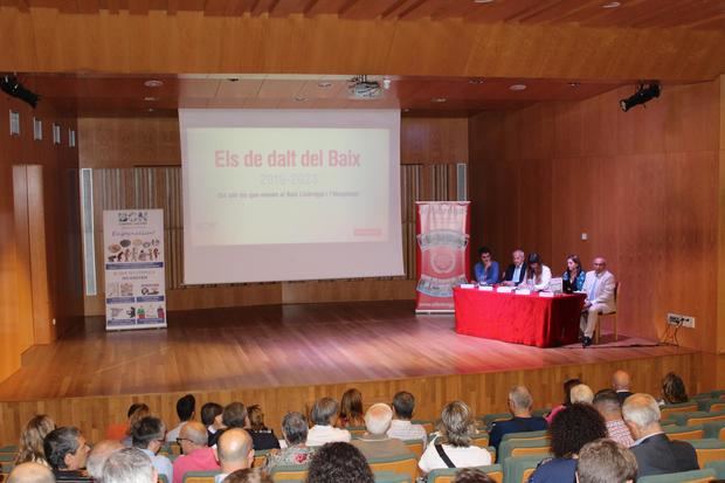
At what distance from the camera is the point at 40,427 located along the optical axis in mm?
4578

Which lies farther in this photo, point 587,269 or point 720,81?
point 587,269

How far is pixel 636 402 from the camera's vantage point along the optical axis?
4094mm

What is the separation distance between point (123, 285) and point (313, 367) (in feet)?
13.0

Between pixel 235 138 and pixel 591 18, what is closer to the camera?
pixel 591 18

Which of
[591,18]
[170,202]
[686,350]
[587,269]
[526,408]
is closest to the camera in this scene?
[526,408]

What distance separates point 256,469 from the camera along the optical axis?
271cm

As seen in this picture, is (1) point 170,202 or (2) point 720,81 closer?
(2) point 720,81

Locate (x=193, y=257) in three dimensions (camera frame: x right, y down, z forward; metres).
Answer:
(-2.25, 0.22, 11.34)

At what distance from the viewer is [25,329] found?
33.4ft

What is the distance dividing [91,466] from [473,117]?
39.9ft

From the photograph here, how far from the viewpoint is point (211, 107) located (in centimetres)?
1164

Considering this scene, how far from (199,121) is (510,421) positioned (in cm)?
675

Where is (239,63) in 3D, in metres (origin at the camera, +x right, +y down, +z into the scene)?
(-1.14, -1.64, 7.87)

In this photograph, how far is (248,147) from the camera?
36.7 feet

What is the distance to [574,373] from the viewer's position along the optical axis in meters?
9.08

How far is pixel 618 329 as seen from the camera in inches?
431

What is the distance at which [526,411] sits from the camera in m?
5.49

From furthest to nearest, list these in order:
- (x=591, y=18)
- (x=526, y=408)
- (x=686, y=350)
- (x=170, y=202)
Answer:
(x=170, y=202) → (x=686, y=350) → (x=591, y=18) → (x=526, y=408)

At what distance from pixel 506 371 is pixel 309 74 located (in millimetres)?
3635

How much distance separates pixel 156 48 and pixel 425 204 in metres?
5.75

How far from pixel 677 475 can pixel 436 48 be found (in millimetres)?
5588

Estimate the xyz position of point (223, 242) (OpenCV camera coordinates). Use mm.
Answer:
(-1853, 16, 11375)
